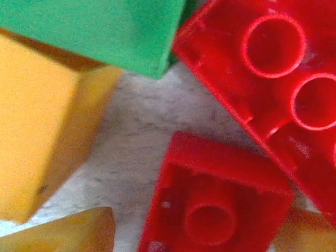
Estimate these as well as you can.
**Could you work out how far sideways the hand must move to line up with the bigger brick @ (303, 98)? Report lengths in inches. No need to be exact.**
Right 1 in.

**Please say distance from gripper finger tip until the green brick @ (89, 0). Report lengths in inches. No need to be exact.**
Around 3 in.

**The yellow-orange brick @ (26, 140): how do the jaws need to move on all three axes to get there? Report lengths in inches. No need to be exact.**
Left 1 in / up 2 in / back 1 in.

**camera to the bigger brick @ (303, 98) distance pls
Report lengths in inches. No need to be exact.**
Around 3 in.

